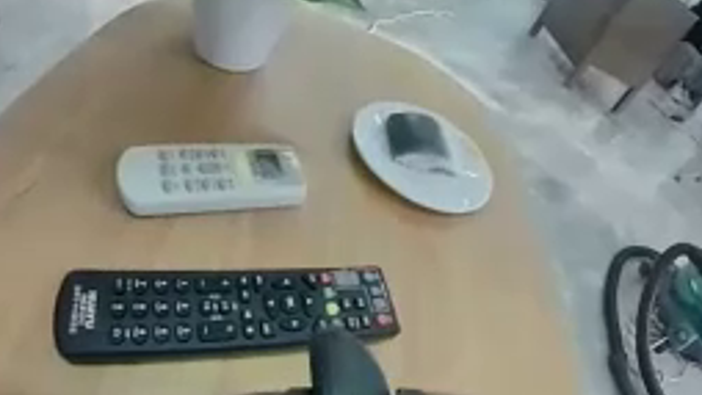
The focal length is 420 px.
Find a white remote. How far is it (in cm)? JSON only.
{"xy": [158, 178], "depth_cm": 26.2}
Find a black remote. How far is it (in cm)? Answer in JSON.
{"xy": [109, 313], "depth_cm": 19.3}
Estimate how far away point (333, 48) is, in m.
0.51
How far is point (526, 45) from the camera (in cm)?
256.6
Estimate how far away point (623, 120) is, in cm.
233.8
